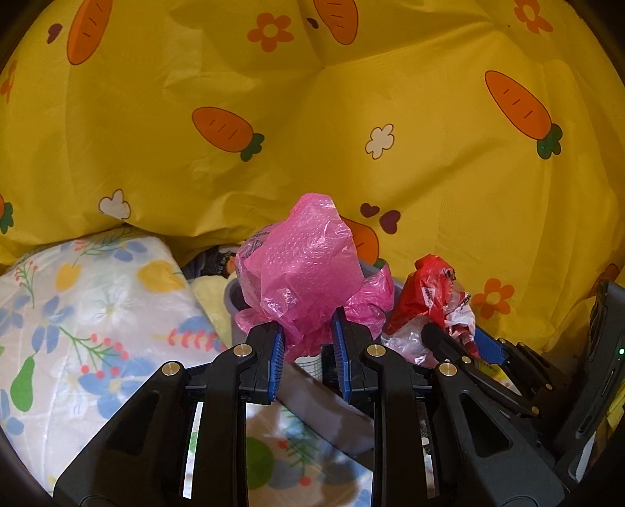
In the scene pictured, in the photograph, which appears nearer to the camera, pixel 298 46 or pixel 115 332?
pixel 115 332

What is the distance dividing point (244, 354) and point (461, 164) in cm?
39.8

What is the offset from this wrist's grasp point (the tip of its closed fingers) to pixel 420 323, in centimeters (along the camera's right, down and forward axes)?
(8.2, 2.1, 2.5)

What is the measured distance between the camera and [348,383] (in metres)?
0.065

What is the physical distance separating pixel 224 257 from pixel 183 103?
346mm

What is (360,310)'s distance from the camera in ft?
0.392

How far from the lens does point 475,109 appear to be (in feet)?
0.852

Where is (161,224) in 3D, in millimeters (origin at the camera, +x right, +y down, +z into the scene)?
(-279, -45, 385)

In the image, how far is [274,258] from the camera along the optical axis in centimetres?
10.6

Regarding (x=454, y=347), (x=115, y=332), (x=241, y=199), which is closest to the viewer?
(x=454, y=347)

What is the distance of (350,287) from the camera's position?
0.373ft

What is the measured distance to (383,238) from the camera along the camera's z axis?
45.7 cm

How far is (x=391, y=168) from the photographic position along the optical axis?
14.85 inches

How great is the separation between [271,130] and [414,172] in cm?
30.1

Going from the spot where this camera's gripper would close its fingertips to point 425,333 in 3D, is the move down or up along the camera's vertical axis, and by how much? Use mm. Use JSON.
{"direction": "down", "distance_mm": 27}

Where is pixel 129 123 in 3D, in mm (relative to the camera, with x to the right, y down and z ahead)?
(-288, -201, 258)

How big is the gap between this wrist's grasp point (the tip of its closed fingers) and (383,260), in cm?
37.3

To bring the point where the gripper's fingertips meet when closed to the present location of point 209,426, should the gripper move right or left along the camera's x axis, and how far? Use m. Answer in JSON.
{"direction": "left", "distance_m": 0.025}

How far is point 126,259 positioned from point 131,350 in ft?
0.531

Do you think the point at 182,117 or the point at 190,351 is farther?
the point at 182,117

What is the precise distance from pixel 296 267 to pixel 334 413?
140 millimetres

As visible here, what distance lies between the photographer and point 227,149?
1.414ft

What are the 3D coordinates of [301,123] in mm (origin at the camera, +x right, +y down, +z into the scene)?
(-16, -270, 464)

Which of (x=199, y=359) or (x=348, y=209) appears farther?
(x=348, y=209)

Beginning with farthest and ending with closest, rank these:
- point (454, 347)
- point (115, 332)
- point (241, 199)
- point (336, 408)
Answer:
point (241, 199) → point (115, 332) → point (336, 408) → point (454, 347)

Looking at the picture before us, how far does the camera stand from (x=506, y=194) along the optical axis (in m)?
0.274

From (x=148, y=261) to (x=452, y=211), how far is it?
1.660ft
